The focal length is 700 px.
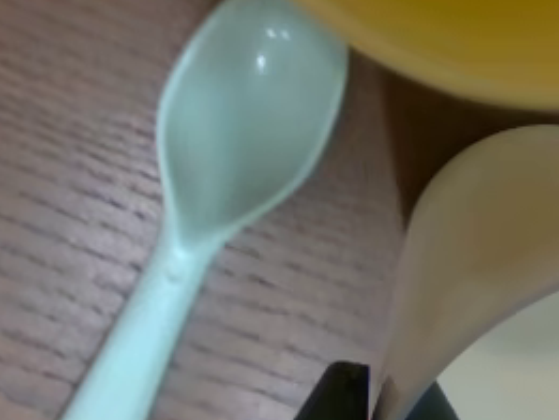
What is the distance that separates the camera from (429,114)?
146 mm

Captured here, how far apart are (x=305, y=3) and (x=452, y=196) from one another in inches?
3.07

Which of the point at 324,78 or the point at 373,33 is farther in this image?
the point at 324,78

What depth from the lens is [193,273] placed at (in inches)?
5.98

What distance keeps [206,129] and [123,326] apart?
5.0 cm

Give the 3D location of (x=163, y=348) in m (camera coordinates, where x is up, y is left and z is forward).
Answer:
(-0.031, 0.025, 0.163)

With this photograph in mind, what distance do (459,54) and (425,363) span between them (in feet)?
0.112

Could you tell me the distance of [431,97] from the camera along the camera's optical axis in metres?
0.145

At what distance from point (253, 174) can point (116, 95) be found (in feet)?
0.107

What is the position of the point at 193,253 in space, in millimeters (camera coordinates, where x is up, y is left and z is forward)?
(-9, 17, 148)

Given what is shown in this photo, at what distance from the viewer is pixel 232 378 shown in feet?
0.557

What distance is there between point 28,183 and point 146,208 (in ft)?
0.081

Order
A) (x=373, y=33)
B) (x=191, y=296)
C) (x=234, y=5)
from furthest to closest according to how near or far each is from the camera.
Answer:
(x=191, y=296), (x=234, y=5), (x=373, y=33)

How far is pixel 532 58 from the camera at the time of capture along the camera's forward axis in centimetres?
7.2

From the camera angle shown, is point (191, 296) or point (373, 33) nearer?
point (373, 33)

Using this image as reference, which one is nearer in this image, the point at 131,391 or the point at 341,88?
the point at 341,88

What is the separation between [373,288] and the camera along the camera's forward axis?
0.161m

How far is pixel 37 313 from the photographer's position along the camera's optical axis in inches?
6.49

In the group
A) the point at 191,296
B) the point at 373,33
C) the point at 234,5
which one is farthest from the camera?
the point at 191,296

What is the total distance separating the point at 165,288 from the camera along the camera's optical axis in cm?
15.3

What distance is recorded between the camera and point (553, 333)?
0.479 feet

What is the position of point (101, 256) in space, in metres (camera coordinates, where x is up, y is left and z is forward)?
(-0.010, 0.038, 0.160)

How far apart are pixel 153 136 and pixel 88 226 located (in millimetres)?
25
